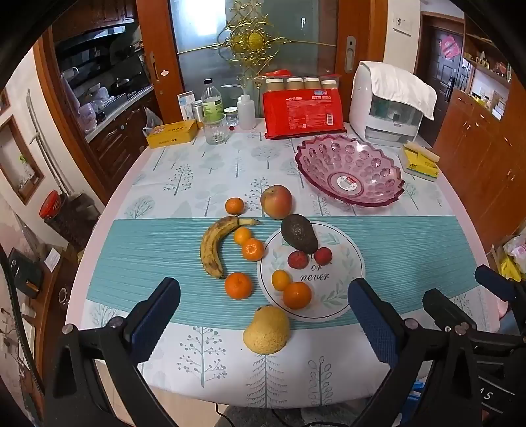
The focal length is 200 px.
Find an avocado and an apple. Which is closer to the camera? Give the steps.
Avocado: pixel (299, 233), depth ≈ 35.0 cm
Apple: pixel (276, 200), depth ≈ 38.9 cm
Depths: 35.0 < 38.9
Answer: avocado
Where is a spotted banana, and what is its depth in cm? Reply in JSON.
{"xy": [214, 245], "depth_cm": 36.2}
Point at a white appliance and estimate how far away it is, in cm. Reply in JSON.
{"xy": [390, 102], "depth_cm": 47.2}
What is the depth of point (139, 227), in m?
0.43
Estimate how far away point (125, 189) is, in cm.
52.0
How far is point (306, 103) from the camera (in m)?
0.55
